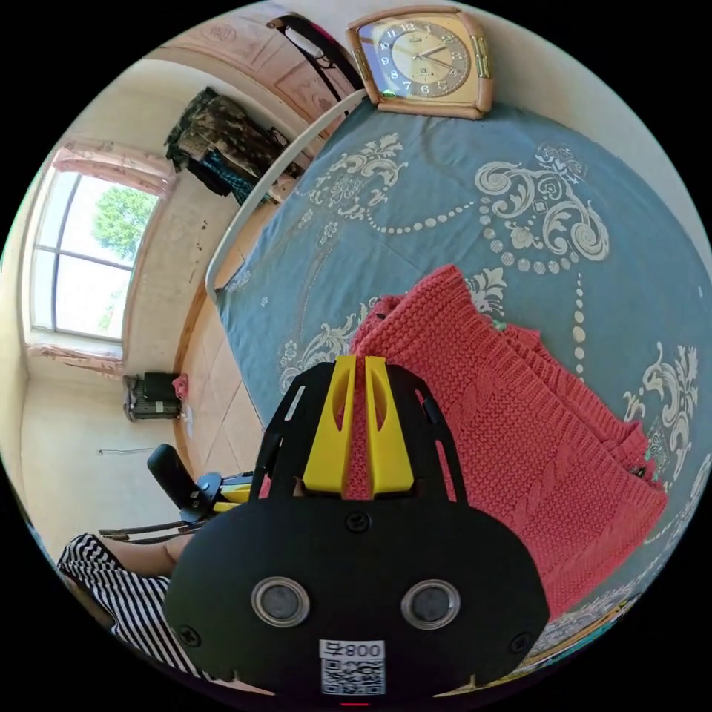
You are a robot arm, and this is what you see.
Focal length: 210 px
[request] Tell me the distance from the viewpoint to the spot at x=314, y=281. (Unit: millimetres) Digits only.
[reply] 379
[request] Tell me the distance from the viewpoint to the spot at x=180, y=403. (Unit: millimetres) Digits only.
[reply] 2566
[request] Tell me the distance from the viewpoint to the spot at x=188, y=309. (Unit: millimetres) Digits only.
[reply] 2260
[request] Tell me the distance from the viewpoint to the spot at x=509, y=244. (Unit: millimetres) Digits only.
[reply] 207
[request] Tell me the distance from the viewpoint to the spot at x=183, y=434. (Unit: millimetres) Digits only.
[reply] 2565
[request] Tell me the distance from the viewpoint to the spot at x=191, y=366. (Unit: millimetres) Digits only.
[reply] 2422
